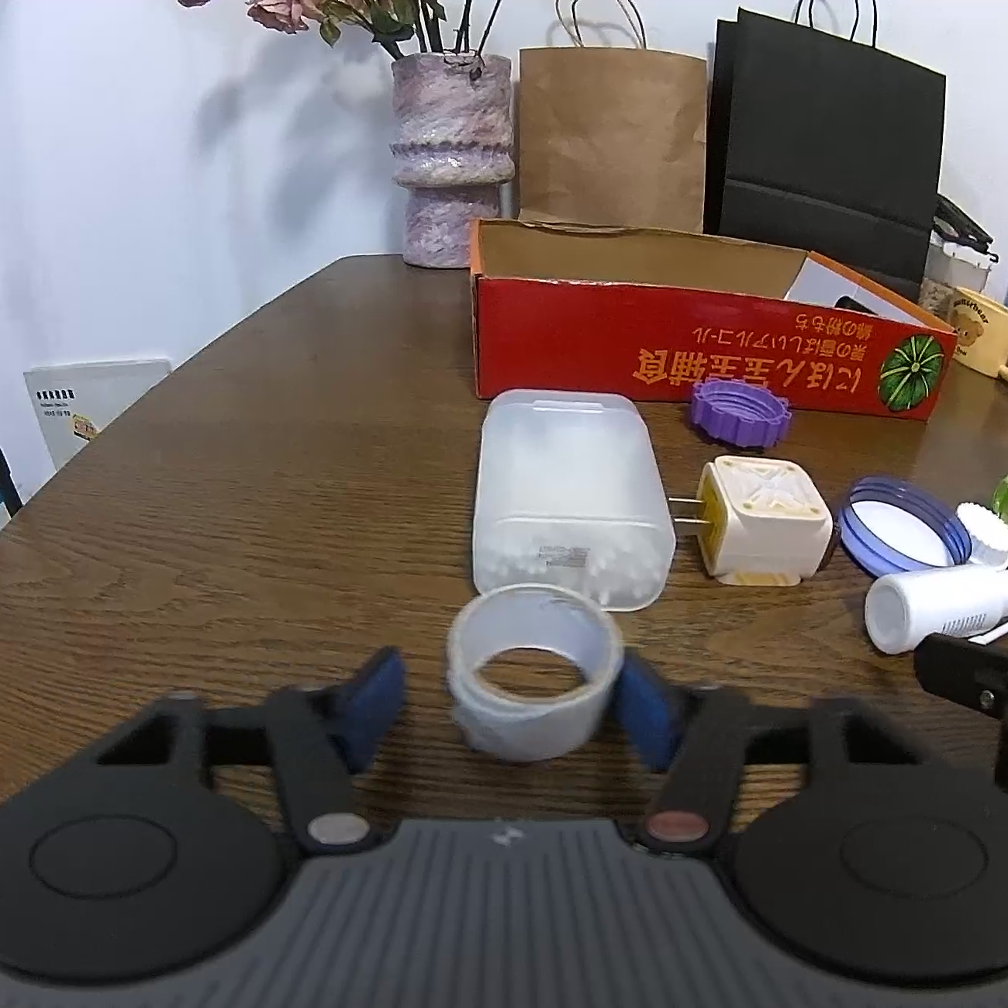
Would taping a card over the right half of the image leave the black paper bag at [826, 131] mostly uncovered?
no
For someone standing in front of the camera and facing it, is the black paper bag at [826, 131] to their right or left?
left
